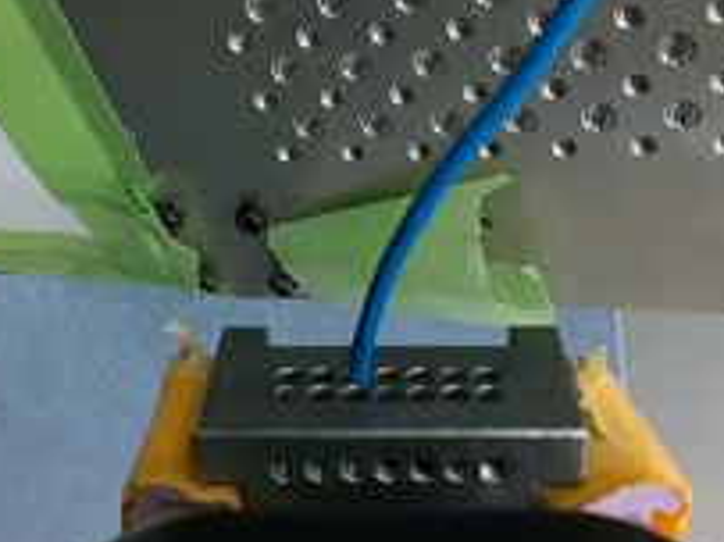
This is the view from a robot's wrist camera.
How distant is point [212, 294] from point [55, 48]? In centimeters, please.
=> ~10.9 cm
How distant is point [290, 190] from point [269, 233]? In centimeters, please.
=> ~2.0 cm
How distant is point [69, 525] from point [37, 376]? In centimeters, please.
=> ~9.0 cm
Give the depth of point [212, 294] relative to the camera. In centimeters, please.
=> ~38.0 cm
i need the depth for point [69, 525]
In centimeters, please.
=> ~50.5 cm
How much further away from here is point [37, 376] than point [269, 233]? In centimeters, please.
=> ~11.4 cm
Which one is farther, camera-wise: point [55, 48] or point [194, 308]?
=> Point [194, 308]
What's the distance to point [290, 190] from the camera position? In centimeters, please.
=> ~32.8 cm
